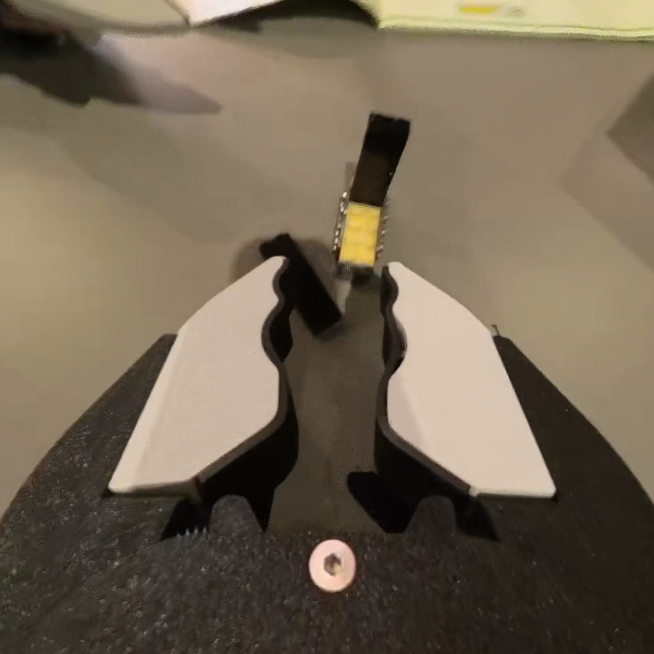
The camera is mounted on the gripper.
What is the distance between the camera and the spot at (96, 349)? Its depth is about 17.5 centimetres.
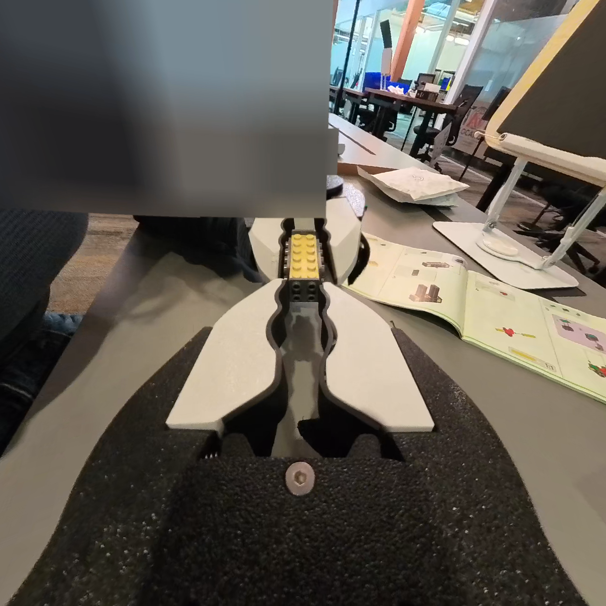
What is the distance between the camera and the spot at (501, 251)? Its depth is about 46.2 centimetres.
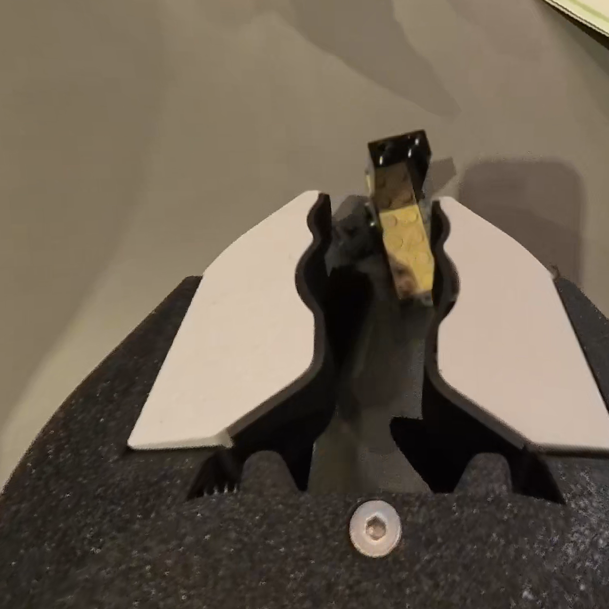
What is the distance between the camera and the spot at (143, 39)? Its depth is about 18.8 centimetres.
